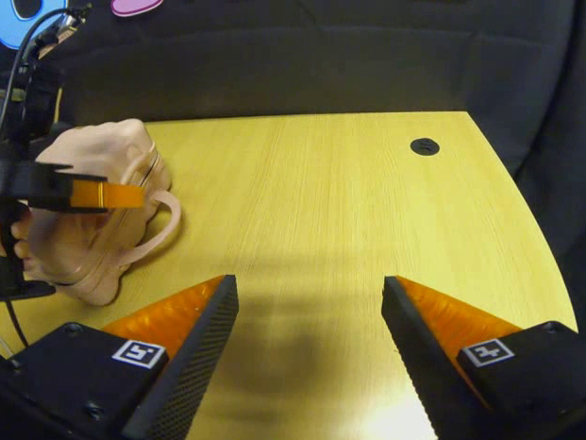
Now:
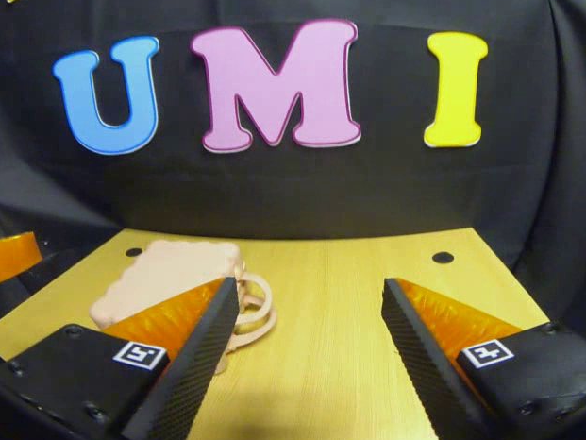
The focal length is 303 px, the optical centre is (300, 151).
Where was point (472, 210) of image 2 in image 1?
[465, 88]
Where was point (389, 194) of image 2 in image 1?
[350, 57]
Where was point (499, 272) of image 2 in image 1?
[498, 177]
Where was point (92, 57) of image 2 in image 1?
out of view
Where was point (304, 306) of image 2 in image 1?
[231, 202]
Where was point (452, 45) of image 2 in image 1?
out of view
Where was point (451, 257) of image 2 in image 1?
[436, 147]
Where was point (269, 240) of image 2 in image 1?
[212, 121]
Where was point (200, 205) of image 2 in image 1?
[128, 87]
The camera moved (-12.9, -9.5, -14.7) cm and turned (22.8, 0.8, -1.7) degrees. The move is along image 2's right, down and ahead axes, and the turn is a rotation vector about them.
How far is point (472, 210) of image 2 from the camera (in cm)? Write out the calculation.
Same point in image 1: (465, 88)
Lens distortion: too large to triangulate
Estimated depth ≈ 72.3 cm
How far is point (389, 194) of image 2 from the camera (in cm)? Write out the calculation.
Same point in image 1: (350, 57)
Lens distortion: too large to triangulate
Estimated depth ≈ 70.9 cm
